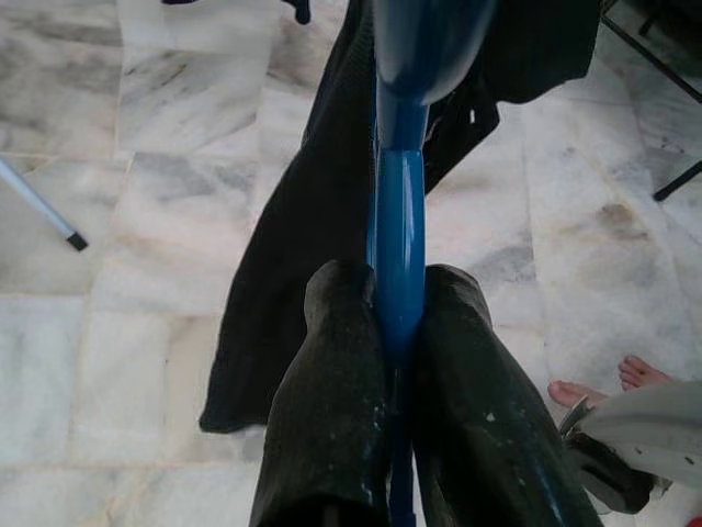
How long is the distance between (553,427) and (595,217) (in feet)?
3.551

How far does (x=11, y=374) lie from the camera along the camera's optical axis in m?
0.750

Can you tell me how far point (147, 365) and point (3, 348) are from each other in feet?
0.804

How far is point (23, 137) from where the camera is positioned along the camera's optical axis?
93.6cm

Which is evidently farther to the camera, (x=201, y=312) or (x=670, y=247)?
(x=670, y=247)

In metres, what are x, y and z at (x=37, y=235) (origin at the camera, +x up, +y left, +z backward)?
(0.057, 0.610, -0.853)

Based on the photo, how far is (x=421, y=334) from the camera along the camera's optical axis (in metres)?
0.074

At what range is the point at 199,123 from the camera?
993 millimetres

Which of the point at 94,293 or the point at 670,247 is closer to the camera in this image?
the point at 94,293

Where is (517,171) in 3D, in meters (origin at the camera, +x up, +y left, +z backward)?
(0.217, -0.378, -1.035)

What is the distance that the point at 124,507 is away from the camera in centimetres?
69.1

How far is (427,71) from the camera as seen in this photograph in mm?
68

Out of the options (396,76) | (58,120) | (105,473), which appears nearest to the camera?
(396,76)

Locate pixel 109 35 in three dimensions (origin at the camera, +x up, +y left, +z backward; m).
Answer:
(0.559, 0.599, -1.078)

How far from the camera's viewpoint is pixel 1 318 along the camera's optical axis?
78.5 cm

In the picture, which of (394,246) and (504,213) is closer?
(394,246)

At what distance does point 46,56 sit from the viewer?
40.62 inches

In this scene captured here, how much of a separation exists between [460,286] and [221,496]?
77.3 centimetres

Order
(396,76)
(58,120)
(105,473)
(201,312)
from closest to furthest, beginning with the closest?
(396,76) < (105,473) < (201,312) < (58,120)

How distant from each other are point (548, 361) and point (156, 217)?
32.22 inches

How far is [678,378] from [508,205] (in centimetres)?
47.4

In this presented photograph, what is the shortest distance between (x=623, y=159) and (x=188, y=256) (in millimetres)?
1033

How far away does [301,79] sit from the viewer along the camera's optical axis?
1.073 metres
